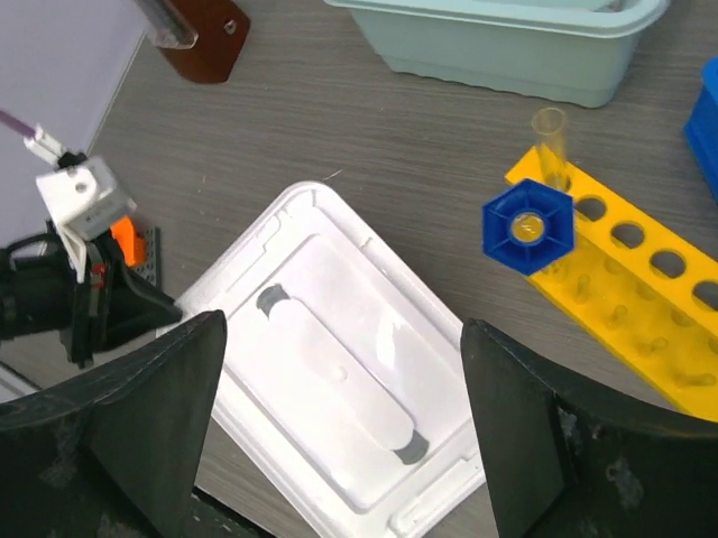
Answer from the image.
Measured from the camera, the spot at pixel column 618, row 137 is 456 millimetres away.
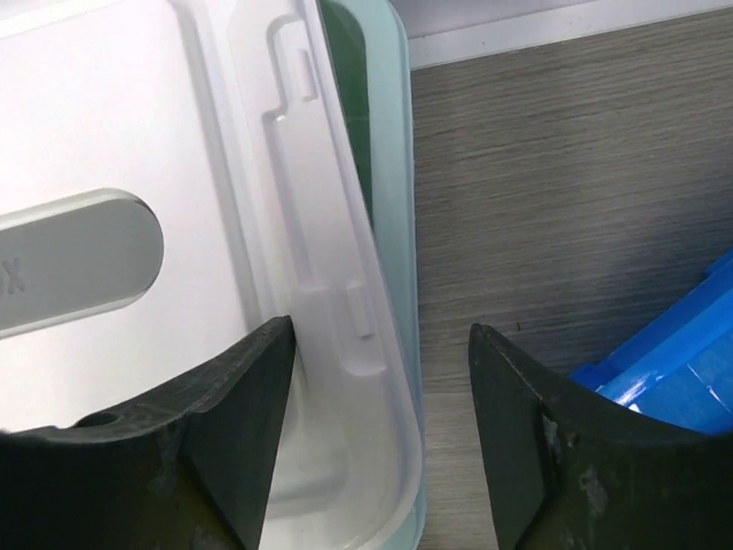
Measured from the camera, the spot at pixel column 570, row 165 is 288 millimetres away.
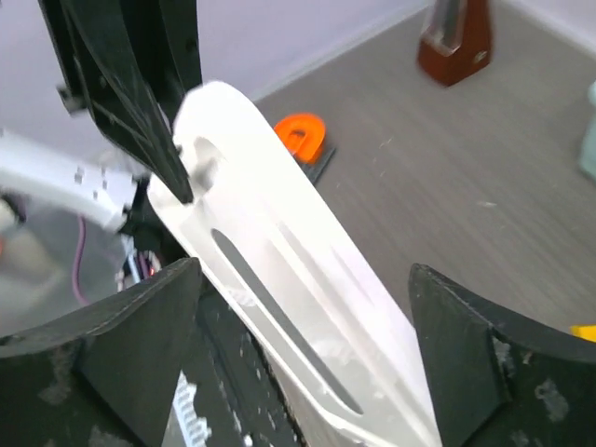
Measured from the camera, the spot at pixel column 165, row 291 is 118 millimetres away.
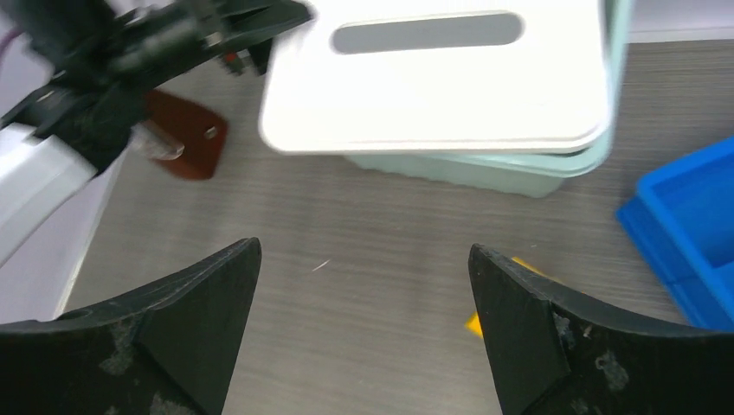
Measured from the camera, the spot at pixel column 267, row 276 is 503 millimetres away.
